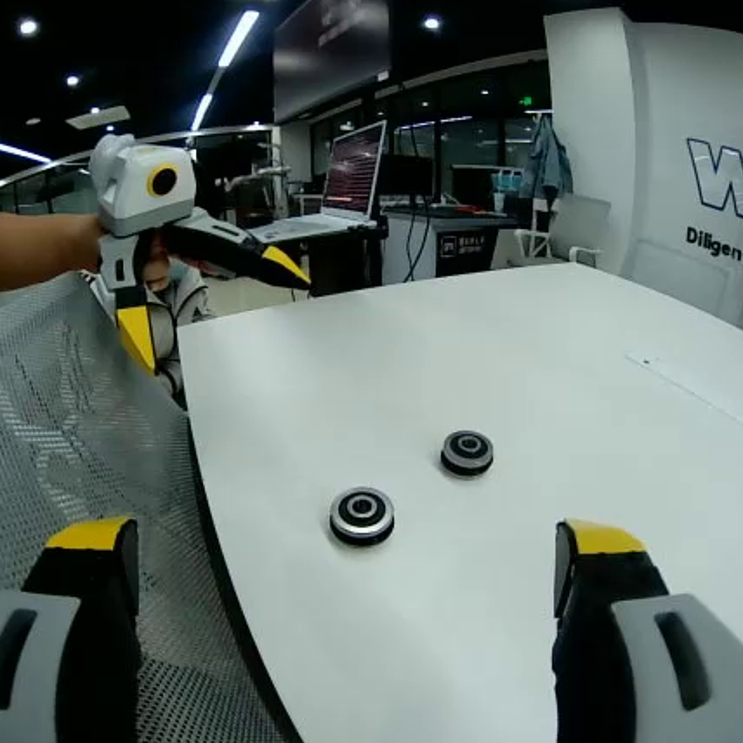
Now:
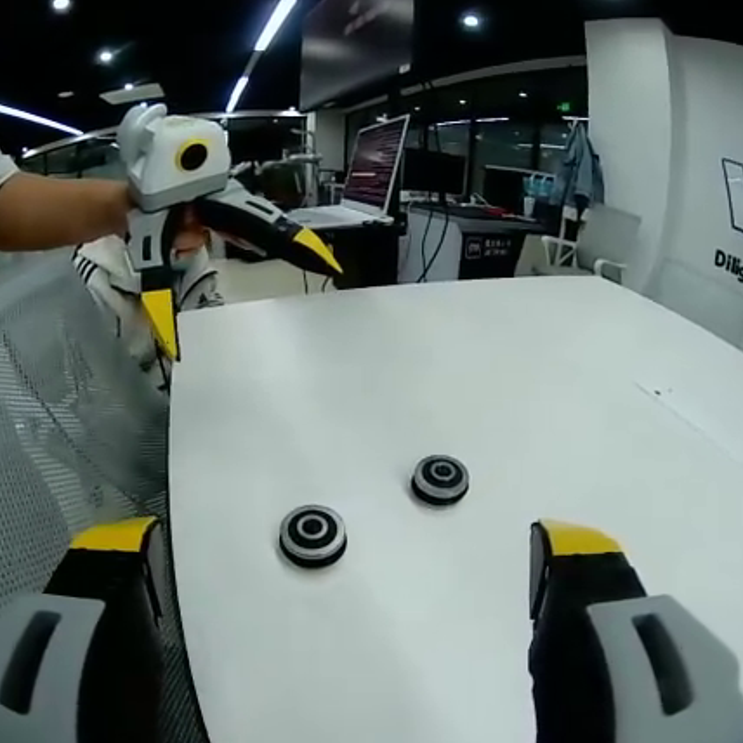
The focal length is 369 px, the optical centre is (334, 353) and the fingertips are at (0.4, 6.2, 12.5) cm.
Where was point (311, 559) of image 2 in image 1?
[364, 537]
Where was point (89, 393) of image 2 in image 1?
[91, 408]
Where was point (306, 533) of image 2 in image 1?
[357, 513]
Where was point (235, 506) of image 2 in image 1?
[275, 497]
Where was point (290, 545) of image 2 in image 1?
[342, 526]
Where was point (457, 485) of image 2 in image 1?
[483, 455]
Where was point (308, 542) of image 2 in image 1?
[359, 521]
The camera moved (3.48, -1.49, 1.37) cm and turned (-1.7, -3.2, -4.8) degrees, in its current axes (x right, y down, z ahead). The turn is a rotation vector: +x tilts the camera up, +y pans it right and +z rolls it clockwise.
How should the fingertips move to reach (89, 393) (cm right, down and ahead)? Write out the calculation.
Same point in image 1: (91, 408)
Lens distortion: too large to triangulate
Depth ≈ 24.5 cm
Right of the camera ≈ -19.5 cm
Down from the camera ≈ 3.2 cm
Offset = (right, down, depth) - fingertips = (-19.5, 3.2, 24.5) - (0.4, 6.2, 12.5) = (-19.9, -3.0, 12.0) cm
Between the fingers? no
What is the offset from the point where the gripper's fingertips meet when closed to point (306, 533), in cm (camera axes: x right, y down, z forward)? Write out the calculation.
Same point in image 1: (357, 513)
Lens distortion: large, but it has little effect on this depth
Without the rotation = (357, 513) rotated by (1.7, 3.2, 4.8) degrees = (364, 503)
Disparity in x = 364 - 306 = 58 px
Pixels from centre = 364 - 334 = 30 px
Depth = (focal length * move right - pixels from centre * move ahead) / disparity = (369 * 3.48 - 30 * 1.37) / 58 = (1284.12 - 41.1) / 58 = 1243.02 / 58 = 21.4 cm
Right of the camera ≈ -1.8 cm
Down from the camera ≈ 11.5 cm
Offset = (right, down, depth) - fingertips = (-1.8, 11.5, 21.4) - (0.4, 6.2, 12.5) = (-2.2, 5.3, 8.9) cm
Between the fingers? no
